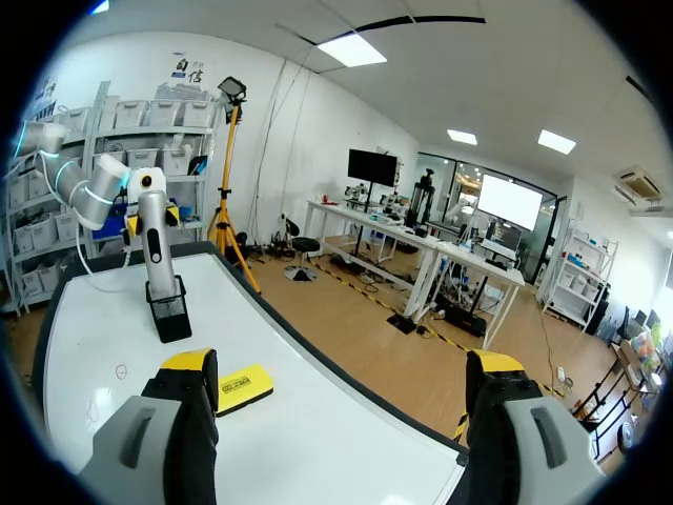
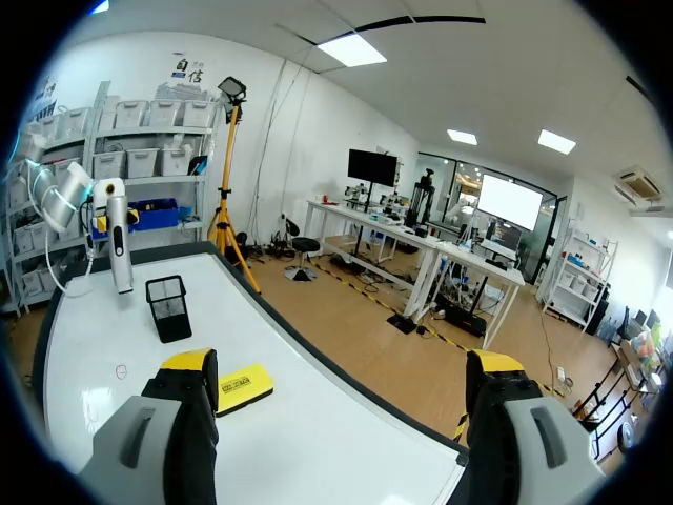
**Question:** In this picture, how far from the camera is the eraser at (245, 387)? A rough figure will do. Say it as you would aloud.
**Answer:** twenty-six centimetres

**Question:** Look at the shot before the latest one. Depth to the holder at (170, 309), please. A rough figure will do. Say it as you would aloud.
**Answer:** twenty-nine centimetres

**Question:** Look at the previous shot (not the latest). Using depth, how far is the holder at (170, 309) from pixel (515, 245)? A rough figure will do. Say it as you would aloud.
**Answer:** two hundred thirty-three centimetres

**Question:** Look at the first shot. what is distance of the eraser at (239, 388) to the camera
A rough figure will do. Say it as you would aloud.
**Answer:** twenty-five centimetres

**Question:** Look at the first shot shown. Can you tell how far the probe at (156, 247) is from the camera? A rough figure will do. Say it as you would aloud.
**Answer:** twenty-five centimetres

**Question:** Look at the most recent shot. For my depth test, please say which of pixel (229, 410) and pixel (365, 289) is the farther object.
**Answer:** pixel (365, 289)

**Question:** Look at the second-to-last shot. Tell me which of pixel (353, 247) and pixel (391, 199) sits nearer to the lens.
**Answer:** pixel (391, 199)

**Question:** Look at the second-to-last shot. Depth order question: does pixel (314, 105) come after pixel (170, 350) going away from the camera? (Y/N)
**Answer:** Y

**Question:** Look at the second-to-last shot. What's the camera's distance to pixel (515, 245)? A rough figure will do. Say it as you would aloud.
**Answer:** one hundred sixty centimetres

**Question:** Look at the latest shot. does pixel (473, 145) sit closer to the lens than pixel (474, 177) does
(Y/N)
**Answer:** Y

